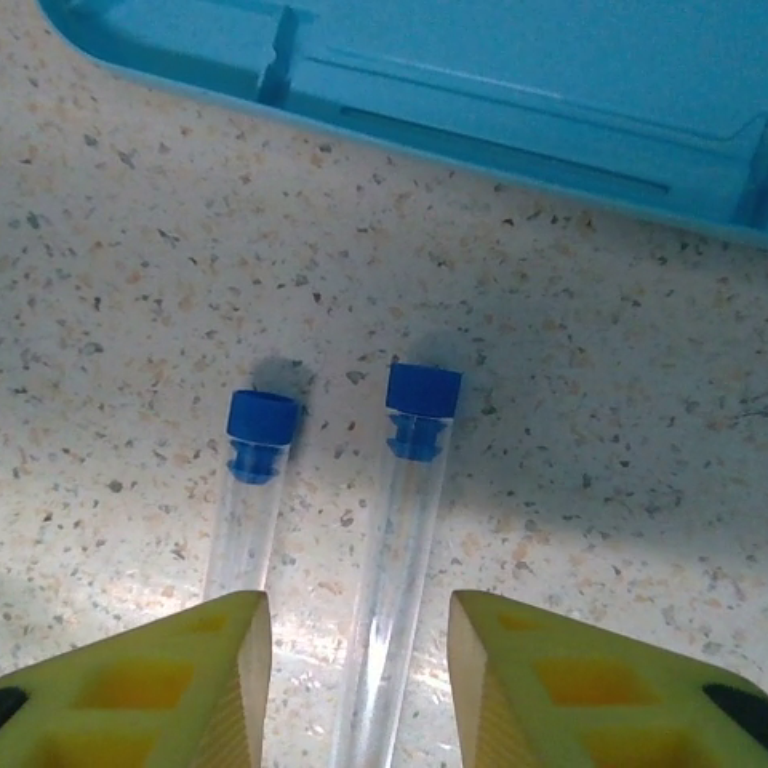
> Looking at this image, is the blue lid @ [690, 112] placed to the right or the left of the round blue cap @ [263, 416]?
right
> With the blue lid as the reference, is the round blue cap @ [263, 416] down or up on screen?
down
> Is the round blue cap @ [263, 416] narrow enough for a parallel gripper with a 0.029 meters stroke? Write 1 for yes and 0 for no.
1
